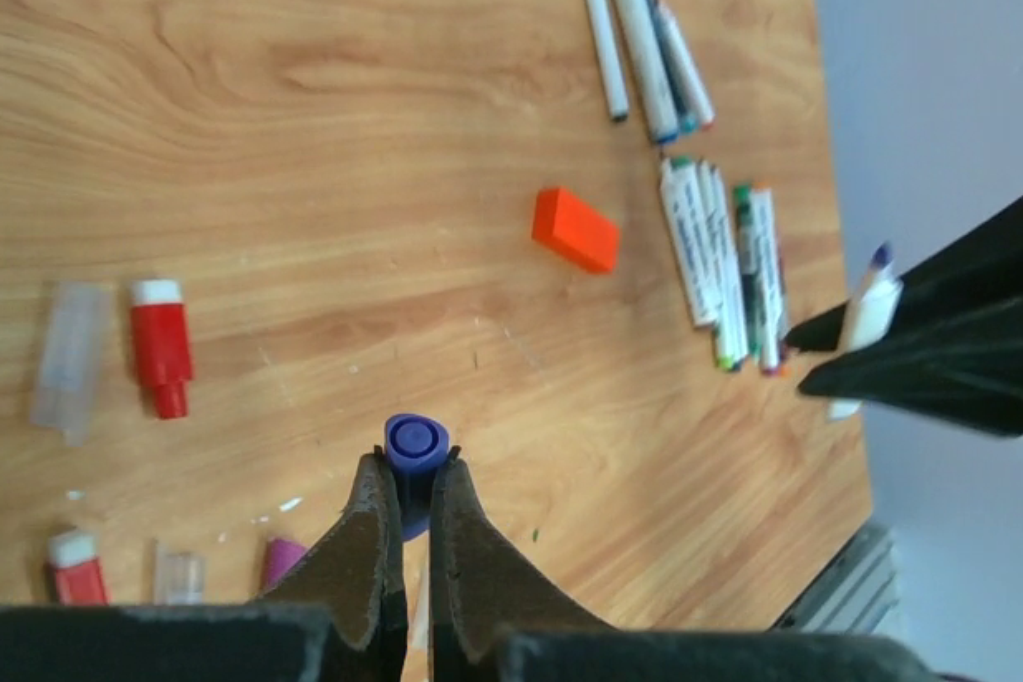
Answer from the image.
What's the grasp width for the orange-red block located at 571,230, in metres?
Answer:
0.028 m
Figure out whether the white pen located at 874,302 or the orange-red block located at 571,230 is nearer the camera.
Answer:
the white pen
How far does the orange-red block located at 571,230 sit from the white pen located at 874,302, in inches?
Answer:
5.4 in
